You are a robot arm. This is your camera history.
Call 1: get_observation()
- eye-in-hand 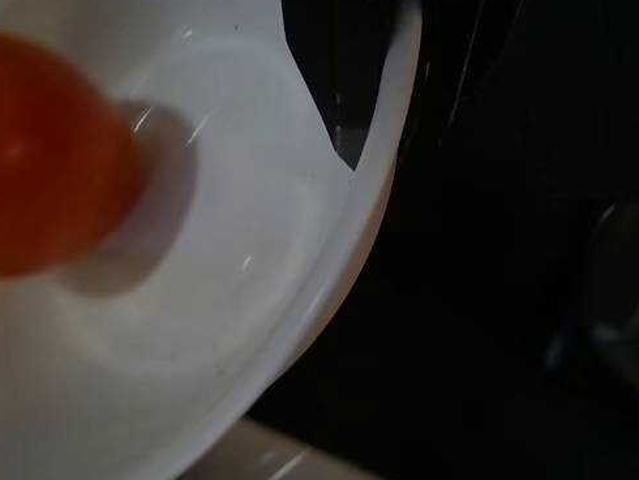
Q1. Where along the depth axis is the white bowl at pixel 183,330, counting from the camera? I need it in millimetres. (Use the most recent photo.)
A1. Approx. 140 millimeters.

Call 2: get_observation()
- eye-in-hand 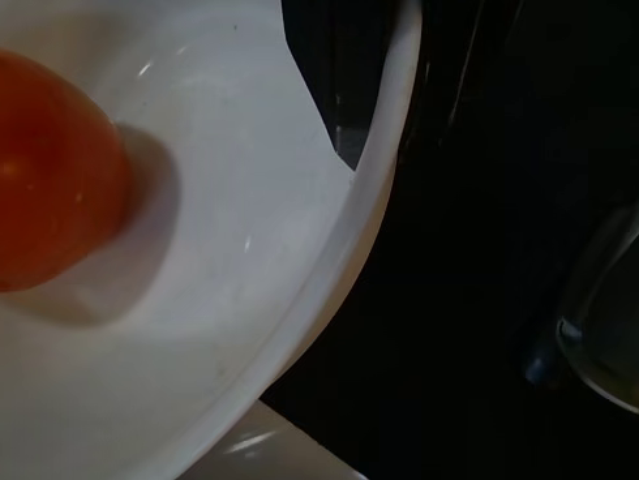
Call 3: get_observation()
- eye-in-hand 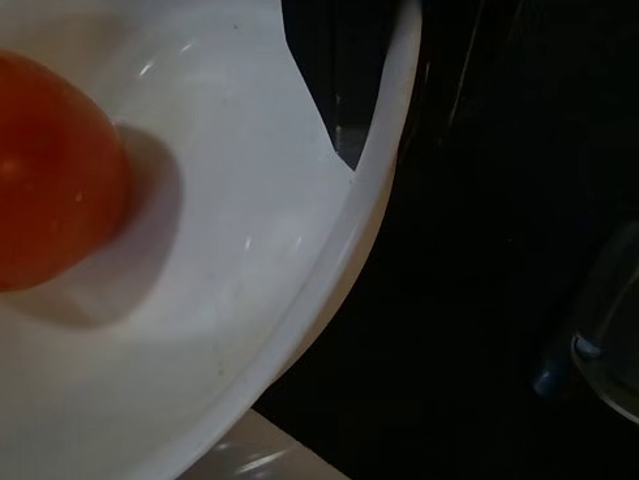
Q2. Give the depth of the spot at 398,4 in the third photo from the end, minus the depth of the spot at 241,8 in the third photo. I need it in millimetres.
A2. -84 millimeters.

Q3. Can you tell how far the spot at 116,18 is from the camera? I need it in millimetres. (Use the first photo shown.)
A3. Approx. 163 millimeters.

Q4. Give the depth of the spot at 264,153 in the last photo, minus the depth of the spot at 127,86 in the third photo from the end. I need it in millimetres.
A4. -30 millimeters.

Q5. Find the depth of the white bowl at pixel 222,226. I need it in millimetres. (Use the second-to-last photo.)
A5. Approx. 138 millimeters.

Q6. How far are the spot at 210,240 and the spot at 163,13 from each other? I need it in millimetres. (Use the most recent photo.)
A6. Approx. 74 millimeters.

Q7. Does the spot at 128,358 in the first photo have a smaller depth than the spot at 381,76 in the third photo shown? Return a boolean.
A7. False

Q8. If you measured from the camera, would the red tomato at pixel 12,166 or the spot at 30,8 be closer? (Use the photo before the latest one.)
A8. The red tomato at pixel 12,166.

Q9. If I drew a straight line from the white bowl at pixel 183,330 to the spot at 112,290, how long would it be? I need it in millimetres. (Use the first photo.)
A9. Approx. 29 millimeters.

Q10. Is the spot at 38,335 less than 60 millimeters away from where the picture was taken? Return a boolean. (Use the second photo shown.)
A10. False

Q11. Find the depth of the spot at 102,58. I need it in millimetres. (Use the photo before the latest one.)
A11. Approx. 165 millimeters.

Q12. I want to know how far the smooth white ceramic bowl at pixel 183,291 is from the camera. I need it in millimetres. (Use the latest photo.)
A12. Approx. 144 millimeters.

